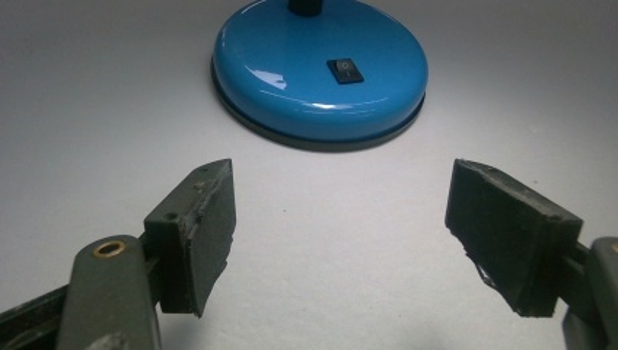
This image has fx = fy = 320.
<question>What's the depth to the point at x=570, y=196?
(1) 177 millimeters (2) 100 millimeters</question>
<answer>1</answer>
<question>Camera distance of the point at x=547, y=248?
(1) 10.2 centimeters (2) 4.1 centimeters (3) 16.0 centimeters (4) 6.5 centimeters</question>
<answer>4</answer>
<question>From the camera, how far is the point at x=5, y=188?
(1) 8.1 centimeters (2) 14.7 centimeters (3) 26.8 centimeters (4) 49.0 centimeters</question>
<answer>2</answer>
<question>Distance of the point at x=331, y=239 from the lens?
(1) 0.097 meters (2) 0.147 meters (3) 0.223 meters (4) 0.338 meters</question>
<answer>2</answer>
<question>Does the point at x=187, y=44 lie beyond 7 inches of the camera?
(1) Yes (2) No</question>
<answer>1</answer>
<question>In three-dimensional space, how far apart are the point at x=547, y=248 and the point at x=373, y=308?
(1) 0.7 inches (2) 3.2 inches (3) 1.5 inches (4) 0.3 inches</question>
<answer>2</answer>
